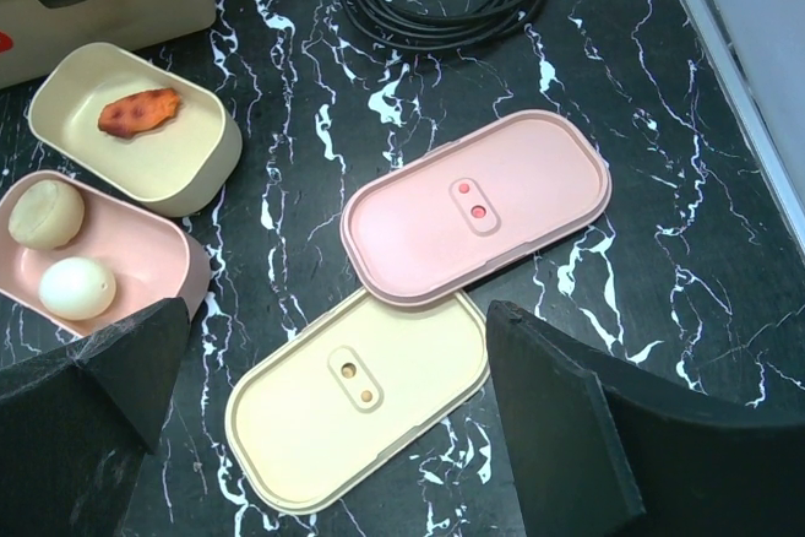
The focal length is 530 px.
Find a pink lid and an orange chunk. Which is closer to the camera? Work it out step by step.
Pink lid: at (526, 182), depth ≈ 37.5 cm
Orange chunk: at (139, 112), depth ≈ 44.9 cm
Depths: 37.5 < 44.9
Answer: pink lid
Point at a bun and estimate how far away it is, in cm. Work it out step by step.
Pixel: (44, 213)
Edges: (36, 249), (59, 180)
Apparent size = √((59 − 36)² + (249 − 180)²) = 73 px
Real size ≈ 5.7 cm
Distance from the camera = focal length × real size / apparent size = 530 × 5.7 / 73 = 41.4 cm
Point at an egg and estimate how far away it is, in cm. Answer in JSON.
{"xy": [76, 287], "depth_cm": 38.1}
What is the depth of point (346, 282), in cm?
38.7
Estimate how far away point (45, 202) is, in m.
0.414
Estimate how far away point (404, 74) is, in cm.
43.3
